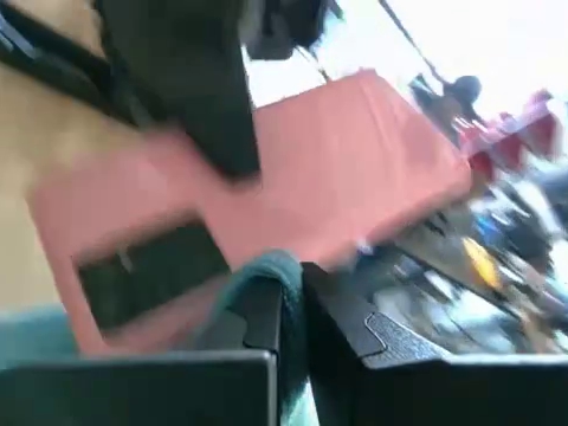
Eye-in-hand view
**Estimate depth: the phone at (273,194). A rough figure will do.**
It's 0.12 m away.

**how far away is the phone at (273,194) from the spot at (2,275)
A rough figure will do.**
It's about 0.29 m.

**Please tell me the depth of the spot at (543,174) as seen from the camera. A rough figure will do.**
The spot at (543,174) sits about 3.32 m away.

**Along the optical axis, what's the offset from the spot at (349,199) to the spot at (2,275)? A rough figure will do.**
About 0.17 m further away.

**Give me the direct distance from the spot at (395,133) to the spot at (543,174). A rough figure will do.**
Around 3.84 m.

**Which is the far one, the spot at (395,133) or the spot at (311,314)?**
The spot at (395,133) sits farther back.

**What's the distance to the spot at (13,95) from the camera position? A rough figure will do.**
About 0.38 m from the camera.

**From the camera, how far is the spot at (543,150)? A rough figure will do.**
3.62 m or so.

